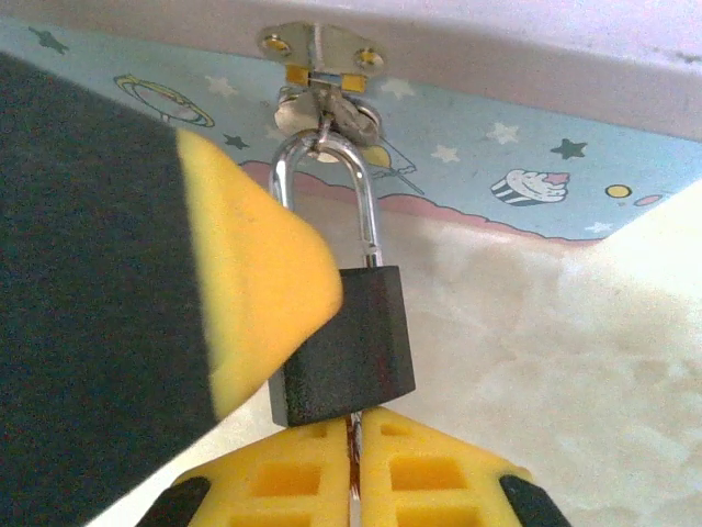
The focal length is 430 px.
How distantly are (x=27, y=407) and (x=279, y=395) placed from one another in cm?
4.9

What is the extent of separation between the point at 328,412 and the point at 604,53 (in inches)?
2.91

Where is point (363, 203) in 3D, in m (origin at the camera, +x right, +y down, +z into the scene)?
(0.003, -0.014, 0.095)

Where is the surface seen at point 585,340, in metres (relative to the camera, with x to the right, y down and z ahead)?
(0.067, 0.021, 0.123)

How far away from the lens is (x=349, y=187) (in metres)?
0.125

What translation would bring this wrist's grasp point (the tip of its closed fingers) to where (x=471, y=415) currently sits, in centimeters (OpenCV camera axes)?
(3.2, 0.5, 2.4)

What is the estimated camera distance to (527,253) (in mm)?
130

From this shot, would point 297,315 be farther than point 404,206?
No

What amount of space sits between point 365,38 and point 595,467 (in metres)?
0.118

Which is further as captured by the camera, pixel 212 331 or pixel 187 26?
pixel 187 26

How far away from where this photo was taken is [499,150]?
93mm

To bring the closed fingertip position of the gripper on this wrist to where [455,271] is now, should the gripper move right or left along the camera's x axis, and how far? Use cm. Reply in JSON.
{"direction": "right", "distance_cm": 3.1}

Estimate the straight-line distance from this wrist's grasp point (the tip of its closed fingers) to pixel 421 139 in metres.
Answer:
0.065

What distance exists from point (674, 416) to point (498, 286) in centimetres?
5.8

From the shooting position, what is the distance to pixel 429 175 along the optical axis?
108 millimetres

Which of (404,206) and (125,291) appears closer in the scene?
(125,291)

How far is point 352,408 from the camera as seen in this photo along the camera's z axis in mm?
83

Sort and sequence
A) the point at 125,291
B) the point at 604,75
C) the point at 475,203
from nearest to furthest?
the point at 125,291 → the point at 604,75 → the point at 475,203

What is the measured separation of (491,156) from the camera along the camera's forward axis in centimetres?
9.5

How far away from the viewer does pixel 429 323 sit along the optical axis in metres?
0.125

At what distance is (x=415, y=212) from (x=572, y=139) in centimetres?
5.3

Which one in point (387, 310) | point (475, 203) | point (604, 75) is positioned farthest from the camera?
point (475, 203)

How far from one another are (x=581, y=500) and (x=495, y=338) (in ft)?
0.152

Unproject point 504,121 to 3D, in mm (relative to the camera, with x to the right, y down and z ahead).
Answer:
(29, -28, 83)

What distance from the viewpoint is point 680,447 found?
11.5 cm

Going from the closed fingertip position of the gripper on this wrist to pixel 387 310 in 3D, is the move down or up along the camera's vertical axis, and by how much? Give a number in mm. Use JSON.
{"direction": "up", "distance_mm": 27}

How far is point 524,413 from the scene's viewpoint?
118 mm
